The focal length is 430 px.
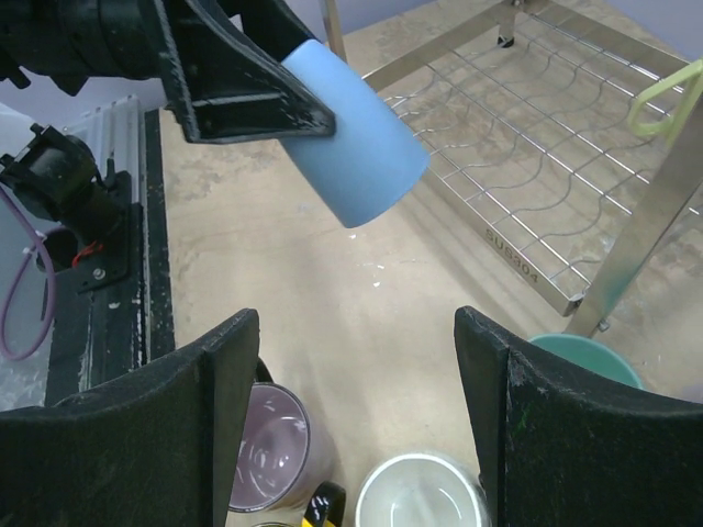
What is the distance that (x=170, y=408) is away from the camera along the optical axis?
0.08 meters

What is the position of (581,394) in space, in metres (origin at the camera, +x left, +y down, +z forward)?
(-0.038, 0.021, 0.073)

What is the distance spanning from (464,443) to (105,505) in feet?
1.12

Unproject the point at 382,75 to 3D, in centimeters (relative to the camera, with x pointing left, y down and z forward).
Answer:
(-3.0, -24.7, 54.6)

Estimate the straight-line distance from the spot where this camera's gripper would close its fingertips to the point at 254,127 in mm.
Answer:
152

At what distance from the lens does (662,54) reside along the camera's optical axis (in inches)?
17.82

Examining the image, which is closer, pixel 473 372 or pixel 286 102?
pixel 473 372

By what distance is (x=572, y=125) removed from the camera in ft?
1.70

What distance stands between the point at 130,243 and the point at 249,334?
0.50 metres

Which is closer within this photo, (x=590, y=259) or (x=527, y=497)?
(x=527, y=497)

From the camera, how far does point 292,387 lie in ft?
1.38

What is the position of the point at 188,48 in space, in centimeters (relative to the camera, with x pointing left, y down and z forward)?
(8.9, -11.5, 22.2)

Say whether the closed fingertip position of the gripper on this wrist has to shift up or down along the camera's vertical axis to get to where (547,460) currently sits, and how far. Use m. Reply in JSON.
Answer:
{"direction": "down", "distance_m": 0.019}

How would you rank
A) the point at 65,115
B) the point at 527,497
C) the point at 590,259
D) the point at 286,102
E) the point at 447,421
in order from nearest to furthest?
the point at 527,497 → the point at 286,102 → the point at 447,421 → the point at 590,259 → the point at 65,115

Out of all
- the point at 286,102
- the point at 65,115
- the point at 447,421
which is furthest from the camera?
the point at 65,115

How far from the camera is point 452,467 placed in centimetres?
27.7

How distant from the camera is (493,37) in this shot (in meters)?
0.64

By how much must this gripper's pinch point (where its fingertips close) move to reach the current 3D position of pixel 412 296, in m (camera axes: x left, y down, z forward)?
(-0.056, 0.013, 0.293)

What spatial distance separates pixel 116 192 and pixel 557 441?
676 mm

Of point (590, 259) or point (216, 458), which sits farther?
point (590, 259)

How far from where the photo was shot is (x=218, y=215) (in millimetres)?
565

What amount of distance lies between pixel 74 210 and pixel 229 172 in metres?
0.20

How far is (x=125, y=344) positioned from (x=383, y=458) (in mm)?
316

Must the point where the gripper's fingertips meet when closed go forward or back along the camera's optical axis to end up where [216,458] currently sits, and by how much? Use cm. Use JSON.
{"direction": "back", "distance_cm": 4.5}

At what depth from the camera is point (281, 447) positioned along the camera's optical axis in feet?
1.28

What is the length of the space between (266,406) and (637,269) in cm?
29.3

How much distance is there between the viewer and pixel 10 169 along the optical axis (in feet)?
1.44
